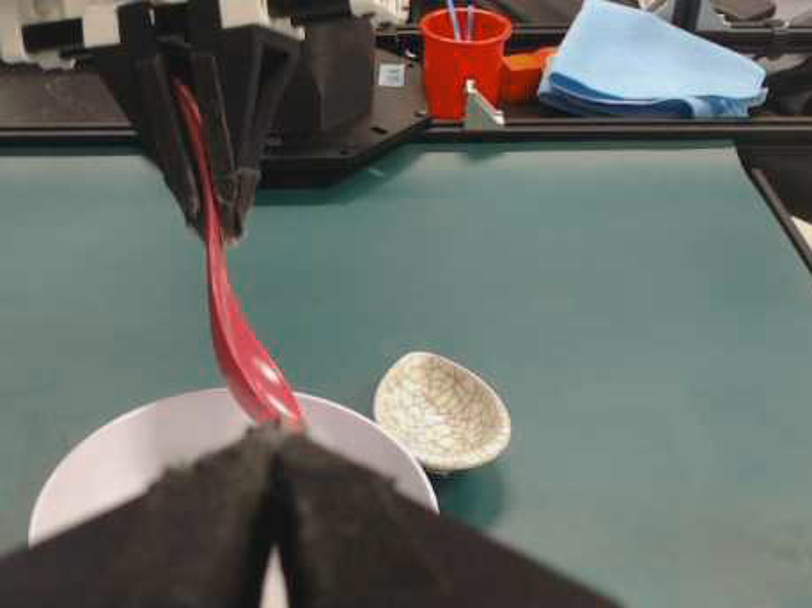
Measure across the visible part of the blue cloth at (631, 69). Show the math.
Actual size ≈ 15.4 cm
Endpoints: (557, 47), (757, 108)
Apparent size = sqrt((757 - 557)^2 + (108 - 47)^2) = 209 px
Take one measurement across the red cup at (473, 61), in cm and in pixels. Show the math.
Actual size ≈ 5.7 cm
Endpoints: (422, 61), (502, 61)
Apparent size = 502 - 422 = 80 px
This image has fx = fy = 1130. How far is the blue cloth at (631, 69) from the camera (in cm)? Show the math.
Distance = focal length * actual size / apparent size = 1130 * 15.4 / 209 = 83.3 cm
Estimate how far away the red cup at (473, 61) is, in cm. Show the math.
Distance = focal length * actual size / apparent size = 1130 * 5.7 / 80 = 80.5 cm
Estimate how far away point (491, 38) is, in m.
0.835
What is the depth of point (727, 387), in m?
0.579
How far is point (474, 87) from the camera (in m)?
0.804
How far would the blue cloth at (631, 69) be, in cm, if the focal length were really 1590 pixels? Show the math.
Distance = focal length * actual size / apparent size = 1590 * 15.4 / 209 = 117.2 cm
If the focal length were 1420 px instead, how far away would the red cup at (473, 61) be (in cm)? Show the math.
Distance = focal length * actual size / apparent size = 1420 * 5.7 / 80 = 101.2 cm
